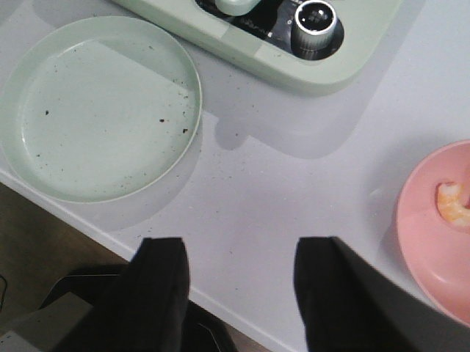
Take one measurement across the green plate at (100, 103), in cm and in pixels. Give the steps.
Physical size ≈ 17.9 cm
Opposite edges: (100, 17), (100, 201)
Apparent size = 201 - 17 = 184 px
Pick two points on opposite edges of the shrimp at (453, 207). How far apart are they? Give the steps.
Physical size ≈ 3.3 cm
Opposite edges: (453, 182), (453, 224)
Apparent size = 224 - 182 = 42 px
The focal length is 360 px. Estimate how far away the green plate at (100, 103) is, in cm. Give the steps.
Distance = focal length * physical size / apparent size = 360 * 17.9 / 184 = 35.0 cm
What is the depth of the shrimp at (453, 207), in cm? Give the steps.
Distance = focal length * physical size / apparent size = 360 * 3.3 / 42 = 28.3 cm
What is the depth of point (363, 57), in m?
0.285
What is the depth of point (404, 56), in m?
0.349
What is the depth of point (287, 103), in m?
0.341
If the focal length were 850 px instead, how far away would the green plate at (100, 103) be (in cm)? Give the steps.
Distance = focal length * physical size / apparent size = 850 * 17.9 / 184 = 82.7 cm
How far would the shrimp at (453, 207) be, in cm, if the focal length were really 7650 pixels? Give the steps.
Distance = focal length * physical size / apparent size = 7650 * 3.3 / 42 = 601.1 cm
